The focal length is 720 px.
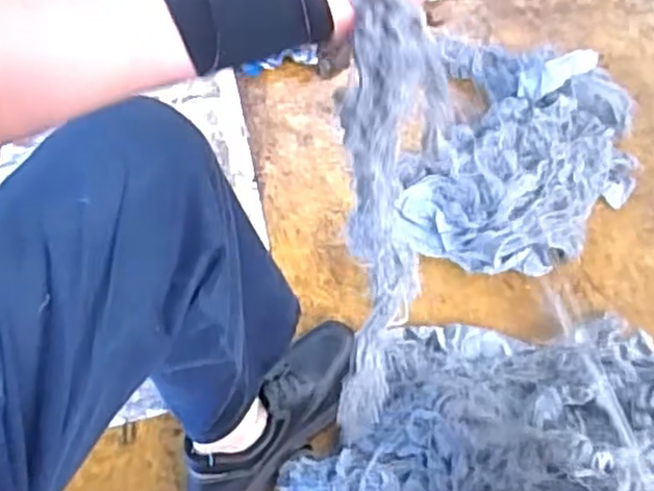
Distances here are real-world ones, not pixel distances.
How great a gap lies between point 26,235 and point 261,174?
680 millimetres

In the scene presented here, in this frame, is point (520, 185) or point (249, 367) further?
point (520, 185)

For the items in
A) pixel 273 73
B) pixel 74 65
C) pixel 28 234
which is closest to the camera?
pixel 74 65

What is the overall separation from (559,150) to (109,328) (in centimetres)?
73.0

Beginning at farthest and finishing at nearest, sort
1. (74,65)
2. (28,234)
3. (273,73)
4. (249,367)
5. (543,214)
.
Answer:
(273,73) > (543,214) > (249,367) > (28,234) > (74,65)

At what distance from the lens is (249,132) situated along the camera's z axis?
1220 millimetres

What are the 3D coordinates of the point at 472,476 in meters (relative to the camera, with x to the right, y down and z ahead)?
(0.140, 0.220, 0.714)

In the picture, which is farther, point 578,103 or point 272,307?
point 578,103

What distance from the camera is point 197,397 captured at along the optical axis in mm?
690

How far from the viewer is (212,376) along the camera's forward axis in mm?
656

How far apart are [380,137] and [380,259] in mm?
86

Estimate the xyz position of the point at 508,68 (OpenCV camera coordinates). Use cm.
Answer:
(29.3, -28.7, 113.5)

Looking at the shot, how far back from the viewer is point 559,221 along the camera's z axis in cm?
96.8

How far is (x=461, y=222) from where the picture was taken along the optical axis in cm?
100.2

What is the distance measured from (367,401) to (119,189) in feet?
0.758

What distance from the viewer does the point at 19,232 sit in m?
0.478

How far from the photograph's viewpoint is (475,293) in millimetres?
966

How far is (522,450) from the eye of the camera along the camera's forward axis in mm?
631

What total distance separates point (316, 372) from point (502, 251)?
307 millimetres

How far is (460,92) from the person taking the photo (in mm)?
1215

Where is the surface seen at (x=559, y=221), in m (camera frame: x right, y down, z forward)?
(0.314, -0.034, 0.968)

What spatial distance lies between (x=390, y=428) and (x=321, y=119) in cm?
60.2

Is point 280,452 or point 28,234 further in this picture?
point 280,452
